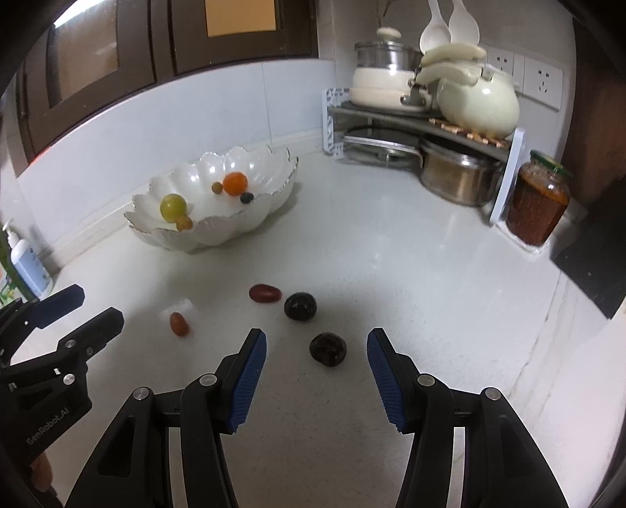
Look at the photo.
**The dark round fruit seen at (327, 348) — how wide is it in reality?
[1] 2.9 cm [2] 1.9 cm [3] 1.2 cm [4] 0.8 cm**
[1] 2.9 cm

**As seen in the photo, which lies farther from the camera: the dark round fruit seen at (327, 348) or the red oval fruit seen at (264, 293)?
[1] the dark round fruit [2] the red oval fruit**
[2] the red oval fruit

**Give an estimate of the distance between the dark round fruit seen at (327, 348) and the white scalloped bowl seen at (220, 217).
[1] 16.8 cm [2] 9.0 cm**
[1] 16.8 cm

